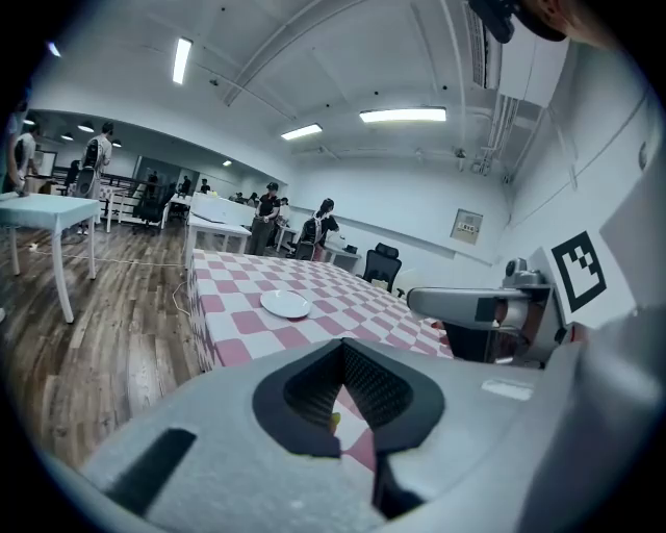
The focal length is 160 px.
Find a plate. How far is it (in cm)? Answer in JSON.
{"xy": [283, 305], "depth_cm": 44.8}
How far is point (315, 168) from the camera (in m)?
4.341
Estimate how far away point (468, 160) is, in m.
2.003
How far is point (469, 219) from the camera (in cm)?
220.9
